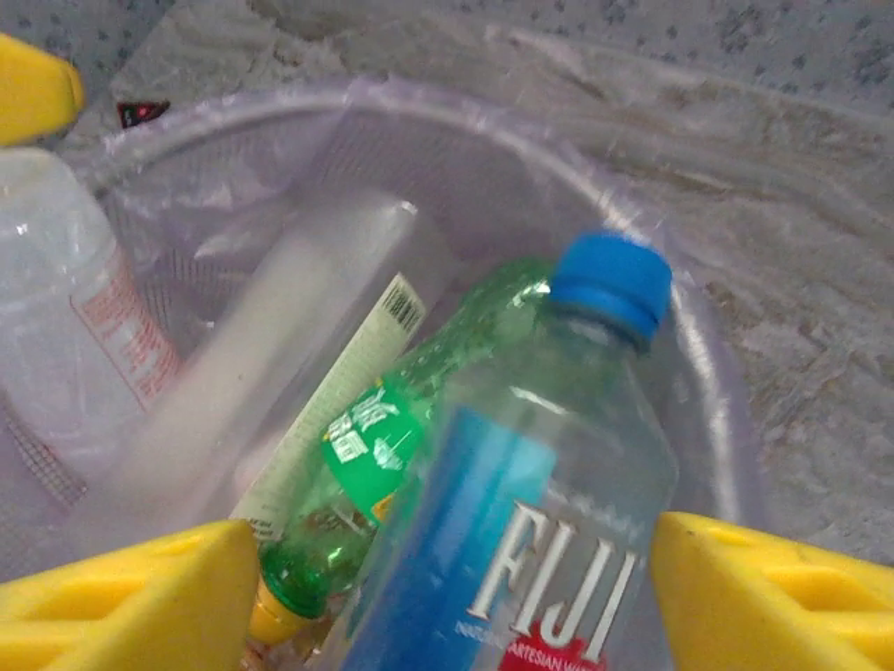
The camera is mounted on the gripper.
> does the green bottle fall within 3 centimetres of gripper tips
A: Yes B: No
B
> Compute the lateral displacement of the blue label from the center of the fingertips. Answer in cm.
Right by 0.8 centimetres.
> What is the remaining forward travel for the fingers to reach the blue label in cm?
2.3 centimetres.
